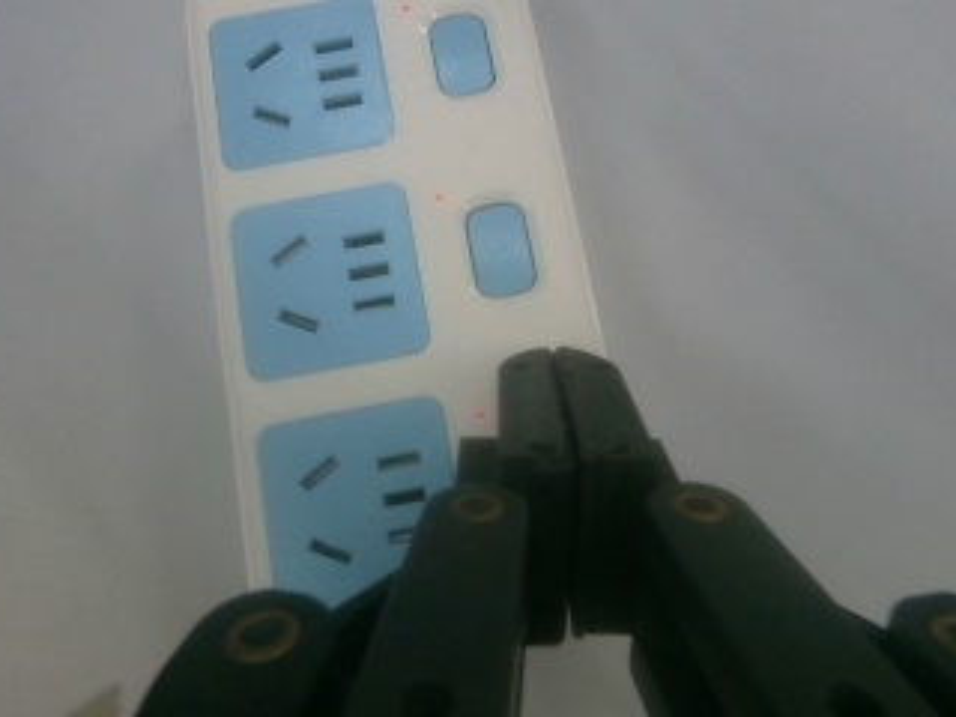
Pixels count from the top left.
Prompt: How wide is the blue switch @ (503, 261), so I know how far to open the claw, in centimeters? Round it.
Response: about 1 centimeter

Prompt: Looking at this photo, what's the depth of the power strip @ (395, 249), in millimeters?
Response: about 122 millimeters

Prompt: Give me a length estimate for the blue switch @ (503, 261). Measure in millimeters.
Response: about 17 millimeters

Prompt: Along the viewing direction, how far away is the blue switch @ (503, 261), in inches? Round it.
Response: about 5 inches

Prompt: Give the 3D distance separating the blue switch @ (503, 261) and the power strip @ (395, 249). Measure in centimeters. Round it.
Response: about 2 centimeters

